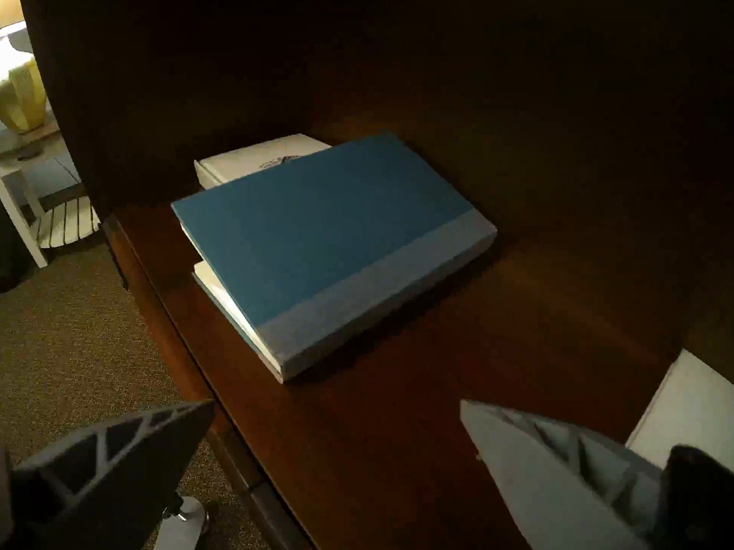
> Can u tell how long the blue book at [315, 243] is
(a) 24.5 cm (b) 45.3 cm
a
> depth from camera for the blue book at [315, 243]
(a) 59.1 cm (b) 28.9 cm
b
